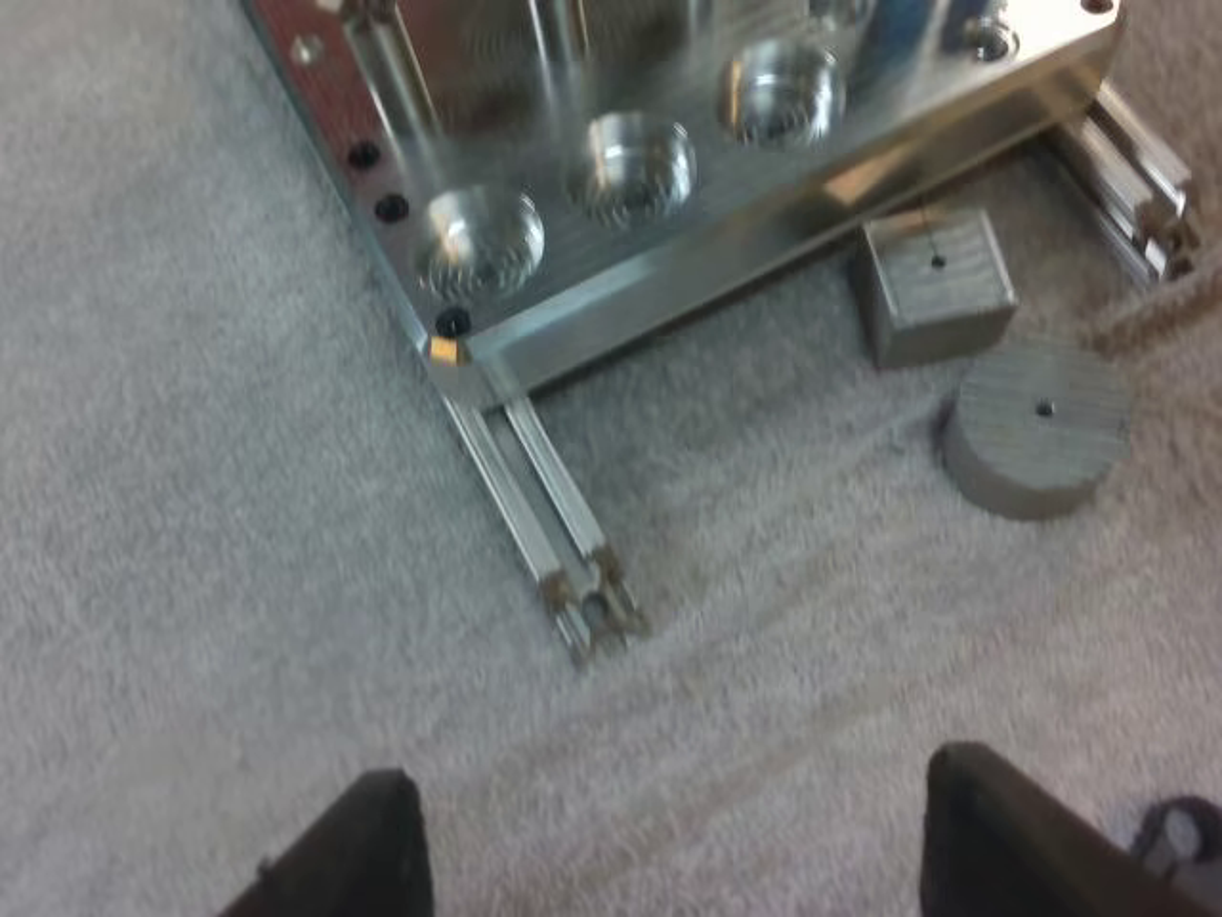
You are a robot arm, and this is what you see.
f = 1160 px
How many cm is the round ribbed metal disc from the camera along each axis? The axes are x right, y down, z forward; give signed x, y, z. (11.9, -1.3, 34.4)
